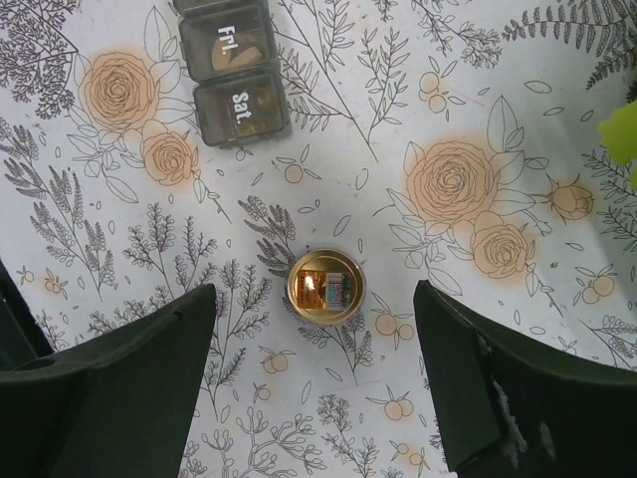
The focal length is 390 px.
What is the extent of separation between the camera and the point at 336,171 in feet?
0.63

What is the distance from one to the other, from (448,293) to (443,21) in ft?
0.42

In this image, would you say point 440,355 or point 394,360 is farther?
point 394,360

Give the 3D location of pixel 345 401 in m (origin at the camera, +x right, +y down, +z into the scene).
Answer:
(0.014, 0.084, 0.208)

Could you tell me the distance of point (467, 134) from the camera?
18.4 cm

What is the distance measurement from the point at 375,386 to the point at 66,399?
0.548 ft

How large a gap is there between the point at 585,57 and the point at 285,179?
0.15 meters

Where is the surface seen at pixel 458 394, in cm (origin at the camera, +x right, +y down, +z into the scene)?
(3.8, 4.1, 10.5)

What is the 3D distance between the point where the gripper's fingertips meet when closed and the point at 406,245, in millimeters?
65

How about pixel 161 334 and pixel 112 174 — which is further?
pixel 112 174

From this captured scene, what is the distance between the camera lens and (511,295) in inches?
7.57

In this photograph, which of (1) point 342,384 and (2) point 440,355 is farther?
(1) point 342,384

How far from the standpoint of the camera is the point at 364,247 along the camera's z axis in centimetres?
19.6

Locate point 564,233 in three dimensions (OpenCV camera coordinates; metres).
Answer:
(0.118, -0.005, 0.186)

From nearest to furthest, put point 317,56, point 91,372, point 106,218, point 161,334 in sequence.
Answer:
point 91,372
point 161,334
point 317,56
point 106,218

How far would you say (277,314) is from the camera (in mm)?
204

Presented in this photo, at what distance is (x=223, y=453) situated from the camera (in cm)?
21.8

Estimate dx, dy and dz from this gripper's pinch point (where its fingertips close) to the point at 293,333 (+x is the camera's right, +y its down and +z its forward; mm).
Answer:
(-12, 28, 56)

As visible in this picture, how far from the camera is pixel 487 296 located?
0.635 ft

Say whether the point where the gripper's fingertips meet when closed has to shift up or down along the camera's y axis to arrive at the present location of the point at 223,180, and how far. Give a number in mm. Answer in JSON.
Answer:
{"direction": "up", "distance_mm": 51}

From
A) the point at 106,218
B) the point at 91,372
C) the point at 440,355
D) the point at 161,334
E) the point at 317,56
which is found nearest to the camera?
the point at 91,372

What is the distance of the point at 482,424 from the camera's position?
89 mm

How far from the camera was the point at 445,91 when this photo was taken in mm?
182

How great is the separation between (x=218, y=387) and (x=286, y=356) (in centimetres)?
4.3

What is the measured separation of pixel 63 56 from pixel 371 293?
19.7cm

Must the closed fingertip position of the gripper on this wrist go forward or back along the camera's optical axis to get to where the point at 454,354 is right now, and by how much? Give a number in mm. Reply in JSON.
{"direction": "back", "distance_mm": 42}

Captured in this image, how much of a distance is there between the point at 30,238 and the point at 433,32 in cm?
23.3
